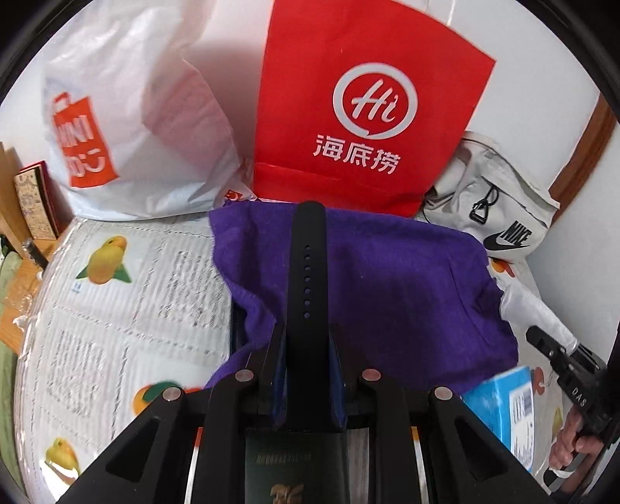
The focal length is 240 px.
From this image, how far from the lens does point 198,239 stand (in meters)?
0.241

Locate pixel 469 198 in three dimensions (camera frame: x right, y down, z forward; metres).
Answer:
(0.242, -0.104, 0.281)

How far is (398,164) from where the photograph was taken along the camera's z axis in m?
0.241

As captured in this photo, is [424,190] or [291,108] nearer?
[291,108]

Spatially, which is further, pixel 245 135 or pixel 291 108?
pixel 245 135

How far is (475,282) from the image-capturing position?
0.274 meters

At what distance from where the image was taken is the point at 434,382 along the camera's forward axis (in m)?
0.199

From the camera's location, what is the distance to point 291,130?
0.714ft

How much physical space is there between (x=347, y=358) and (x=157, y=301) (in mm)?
191

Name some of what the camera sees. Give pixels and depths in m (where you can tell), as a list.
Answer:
- white plastic Miniso bag (128, 128): 0.118 m
- blue box (504, 403)
- red paper bag (364, 116): 0.197 m
- black watch strap (307, 263): 0.130 m
- purple towel (391, 295): 0.250 m

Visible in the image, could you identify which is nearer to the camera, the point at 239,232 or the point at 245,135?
the point at 239,232

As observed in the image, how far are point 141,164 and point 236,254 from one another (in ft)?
0.397

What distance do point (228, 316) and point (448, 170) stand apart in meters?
0.344

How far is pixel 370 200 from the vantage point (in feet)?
0.938

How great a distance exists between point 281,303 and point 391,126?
0.210 metres

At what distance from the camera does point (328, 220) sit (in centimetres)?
25.6

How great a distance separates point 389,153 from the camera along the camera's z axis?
0.229 meters

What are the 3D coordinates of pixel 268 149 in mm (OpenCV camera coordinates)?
(-42, -134, 239)
